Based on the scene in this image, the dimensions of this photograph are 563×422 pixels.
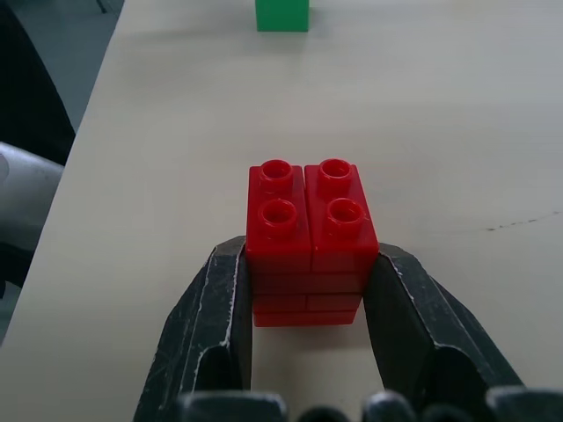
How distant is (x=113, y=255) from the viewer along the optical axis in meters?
0.12

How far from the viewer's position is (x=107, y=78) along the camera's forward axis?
0.18 meters

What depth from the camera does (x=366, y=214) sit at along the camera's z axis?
8.4 centimetres

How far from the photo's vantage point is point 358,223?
76mm

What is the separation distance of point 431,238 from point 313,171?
0.06 m

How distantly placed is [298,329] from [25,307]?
0.09 m

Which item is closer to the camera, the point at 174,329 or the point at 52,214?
the point at 174,329

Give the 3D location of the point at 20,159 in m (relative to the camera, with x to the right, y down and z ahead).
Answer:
(-0.251, -0.051, 0.335)

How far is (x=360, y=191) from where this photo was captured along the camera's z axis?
0.09 metres

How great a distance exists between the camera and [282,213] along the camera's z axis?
0.08 metres

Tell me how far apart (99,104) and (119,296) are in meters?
0.11

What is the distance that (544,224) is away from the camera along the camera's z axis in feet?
0.41

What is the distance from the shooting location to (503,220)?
4.98 inches

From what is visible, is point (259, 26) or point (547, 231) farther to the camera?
point (259, 26)

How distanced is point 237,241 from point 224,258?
1.0 cm

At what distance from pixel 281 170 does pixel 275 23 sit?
0.483 feet

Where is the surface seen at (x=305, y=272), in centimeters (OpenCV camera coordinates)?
(0.6, 1.4, 8.2)

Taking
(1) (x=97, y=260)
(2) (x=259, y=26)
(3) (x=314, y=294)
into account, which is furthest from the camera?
(2) (x=259, y=26)

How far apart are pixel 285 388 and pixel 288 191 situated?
5.5 centimetres

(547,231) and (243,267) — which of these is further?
(547,231)

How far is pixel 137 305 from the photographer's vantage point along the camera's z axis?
0.11 meters

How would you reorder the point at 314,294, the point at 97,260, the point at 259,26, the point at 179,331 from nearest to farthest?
the point at 179,331, the point at 314,294, the point at 97,260, the point at 259,26

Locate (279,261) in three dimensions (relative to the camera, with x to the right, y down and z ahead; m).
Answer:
(0.000, 0.011, 0.078)
